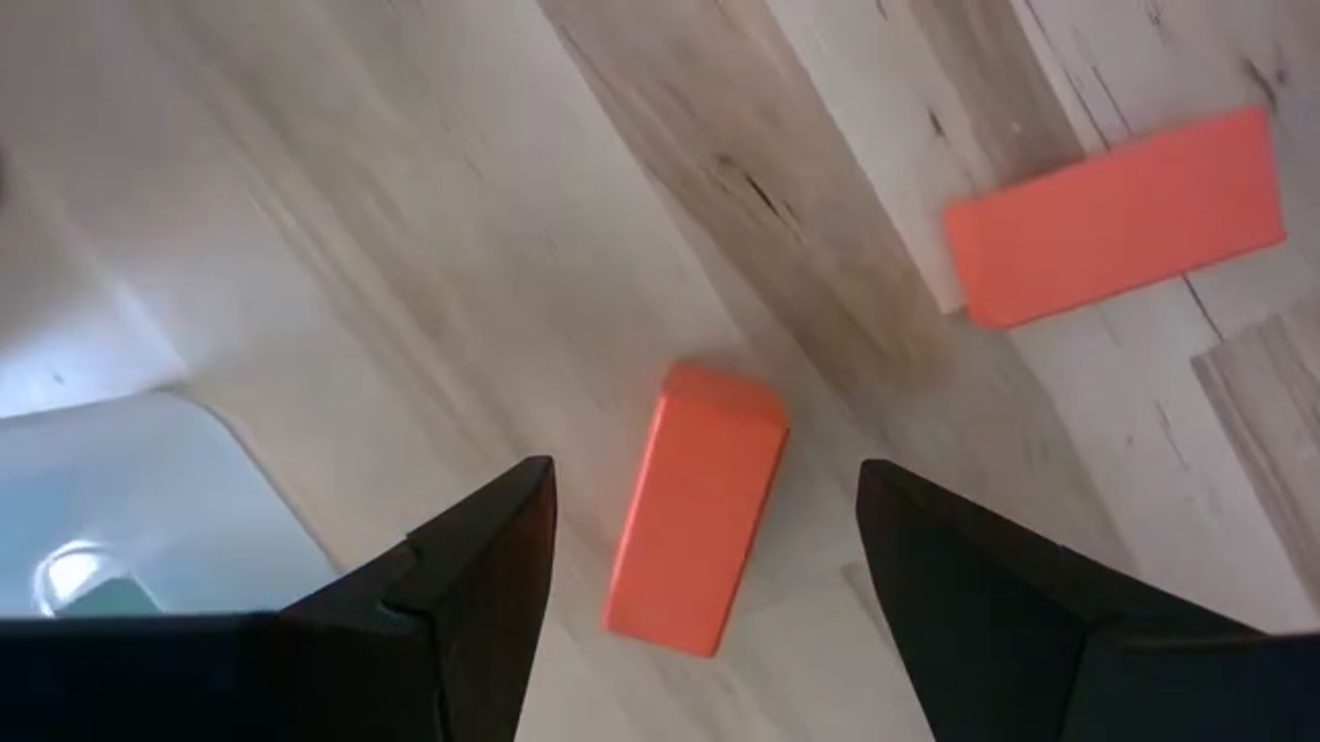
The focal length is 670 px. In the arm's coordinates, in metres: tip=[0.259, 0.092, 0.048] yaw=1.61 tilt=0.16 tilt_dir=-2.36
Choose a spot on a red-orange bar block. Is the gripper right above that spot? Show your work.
Red-orange bar block: at (698, 538)
Going straight down, the gripper lands at: (730, 436)
Gap right in the picture ≈ -0.007 m
Gap up in the picture ≈ -0.024 m
Picture right, in the arm's axes = (cos(yaw), sin(yaw)) = (cos(1.61), sin(1.61)) = (-0.039, 0.999)
Picture up, in the arm's axes = (-sin(yaw), cos(yaw)) = (-0.999, -0.039)
Move = gap right × picture right + gap up × picture up = -0.007 × (-0.039, 0.999) + (-0.024) × (-0.999, -0.039) = (0.024, -0.006) m
New position = tip + move = (0.259, 0.092) + (0.024, -0.006) = (0.283, 0.086) m
Length of the move = √(0.024² + (-0.006)²) = 0.025 m
Lined up (within 0.02 m)? 0.025 ≥ 0.02, so no
